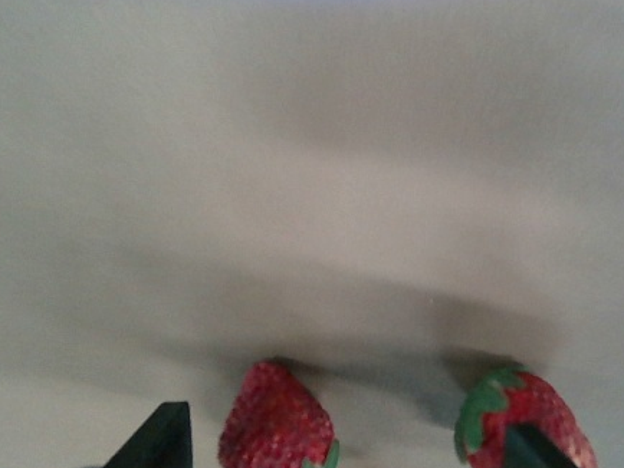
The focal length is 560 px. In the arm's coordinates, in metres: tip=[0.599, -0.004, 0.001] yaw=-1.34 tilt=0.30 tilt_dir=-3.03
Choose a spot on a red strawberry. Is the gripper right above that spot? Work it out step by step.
Red strawberry: at (278, 444)
Going straight down, the gripper lands at: (359, 409)
Offset right in the picture: about -0.018 m
Offset up in the picture: about 0.012 m, after correcting for the viewing angle (in raw pixels, the point is below the landing spot)
Picture right, in the arm's axes = (cos(yaw), sin(yaw)) = (cos(-1.34), sin(-1.34)) = (0.229, -0.973)
Picture up, in the arm's axes = (-sin(yaw), cos(yaw)) = (0.973, 0.229)
Move = offset right * picture right + offset up * picture up = -0.018 * (0.229, -0.973) + 0.012 * (0.973, 0.229) = (0.008, 0.020) m
New position = tip + move = (0.599, -0.004) + (0.008, 0.020) = (0.607, 0.016) m
Distance to move = sqrt(0.008^2 + 0.020^2) = 0.022 m
Lined up (within 0.02 m)? 0.022 >= 0.02, so no
